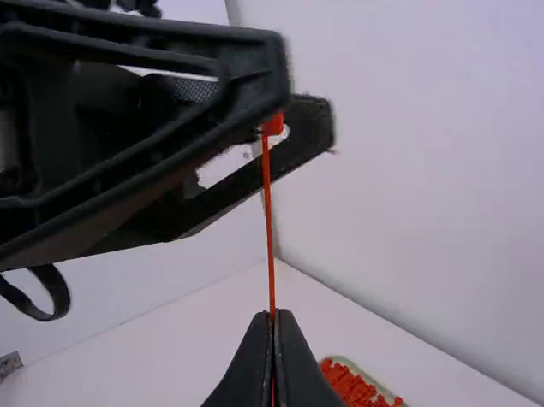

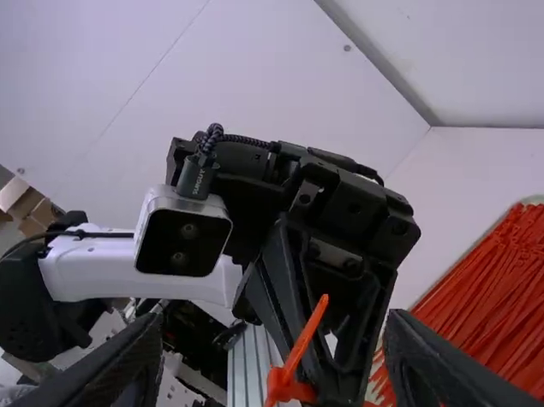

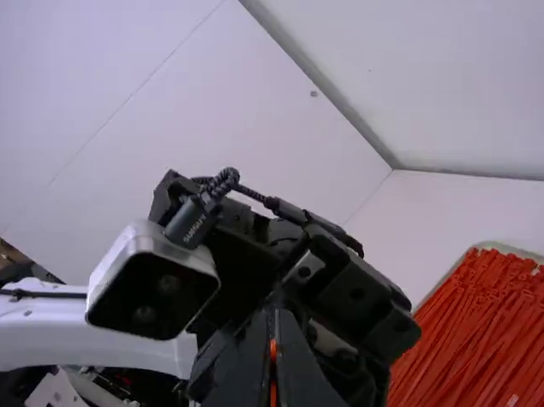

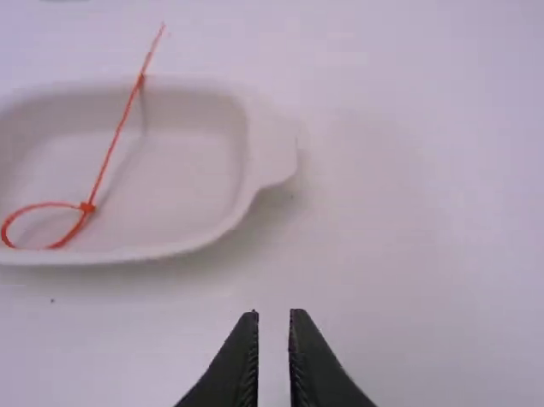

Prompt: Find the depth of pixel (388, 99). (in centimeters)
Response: 27.9cm

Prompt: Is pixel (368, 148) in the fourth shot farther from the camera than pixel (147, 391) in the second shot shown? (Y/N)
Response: Y

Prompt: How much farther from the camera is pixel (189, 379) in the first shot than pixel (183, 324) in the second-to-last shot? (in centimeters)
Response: 42.5cm

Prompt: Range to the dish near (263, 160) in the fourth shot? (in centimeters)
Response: 18.9cm

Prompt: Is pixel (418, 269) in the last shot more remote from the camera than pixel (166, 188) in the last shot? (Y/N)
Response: N

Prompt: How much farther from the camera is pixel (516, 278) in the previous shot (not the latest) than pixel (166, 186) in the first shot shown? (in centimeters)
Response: 35.5cm

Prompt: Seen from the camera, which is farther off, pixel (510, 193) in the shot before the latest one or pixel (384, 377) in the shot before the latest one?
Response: Pixel (510, 193) in the shot before the latest one

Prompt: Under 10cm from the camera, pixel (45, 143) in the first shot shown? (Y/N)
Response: Y

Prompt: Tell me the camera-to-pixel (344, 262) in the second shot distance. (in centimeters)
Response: 16.5cm

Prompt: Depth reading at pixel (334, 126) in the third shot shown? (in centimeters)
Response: 88.2cm

